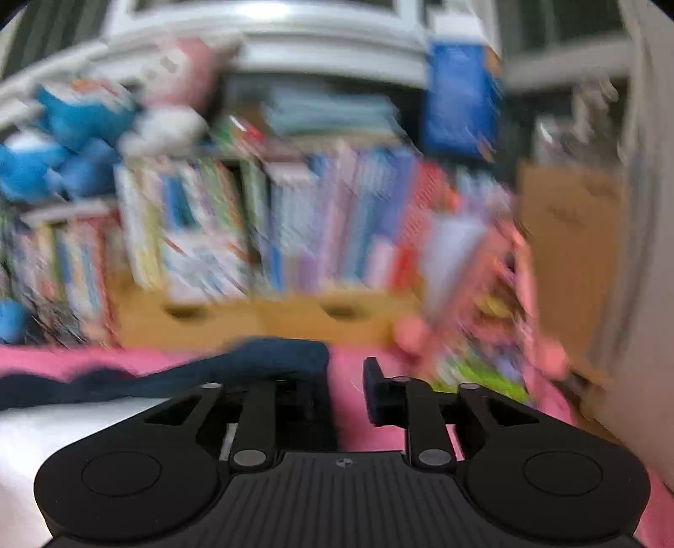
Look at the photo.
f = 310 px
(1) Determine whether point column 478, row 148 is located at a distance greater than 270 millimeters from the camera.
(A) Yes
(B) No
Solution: (A) Yes
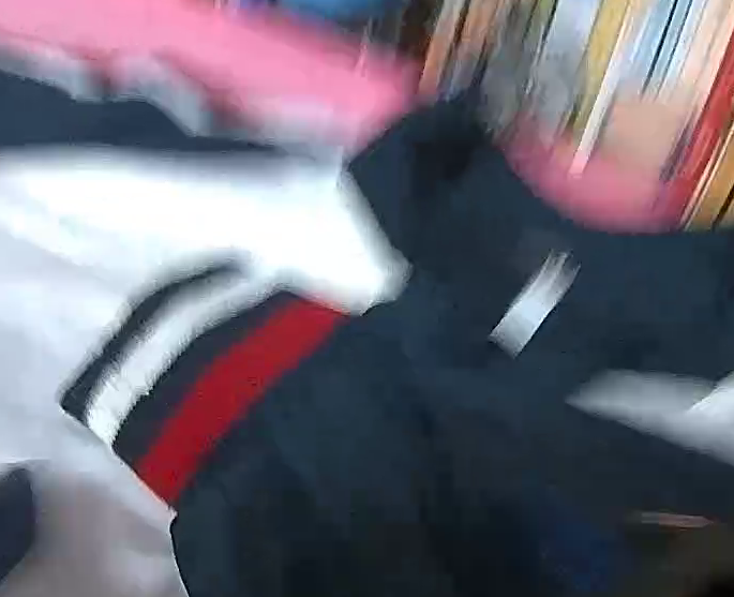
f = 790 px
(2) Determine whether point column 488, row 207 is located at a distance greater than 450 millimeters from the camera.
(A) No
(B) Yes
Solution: (A) No
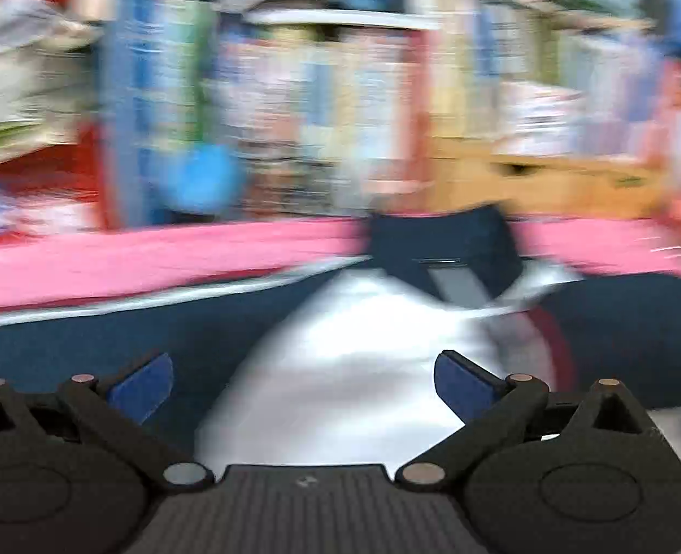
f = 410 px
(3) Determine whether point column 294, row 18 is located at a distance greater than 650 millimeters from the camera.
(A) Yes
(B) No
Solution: (B) No
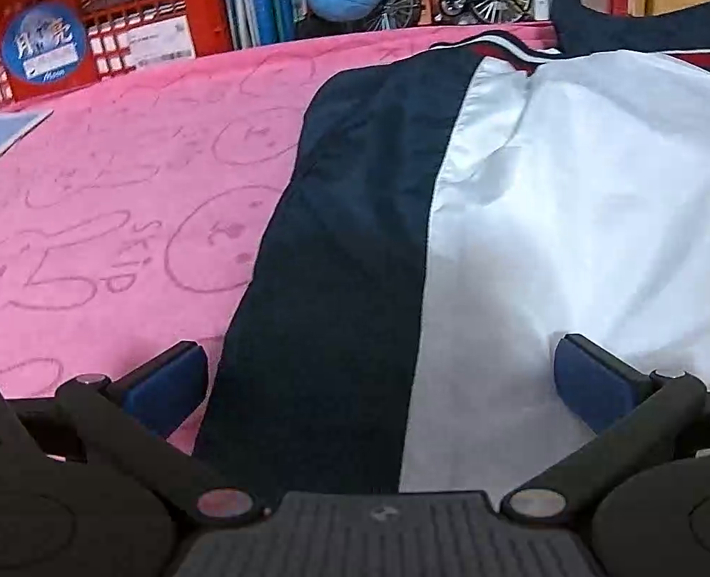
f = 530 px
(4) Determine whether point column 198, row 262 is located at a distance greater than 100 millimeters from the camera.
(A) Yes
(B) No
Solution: (A) Yes
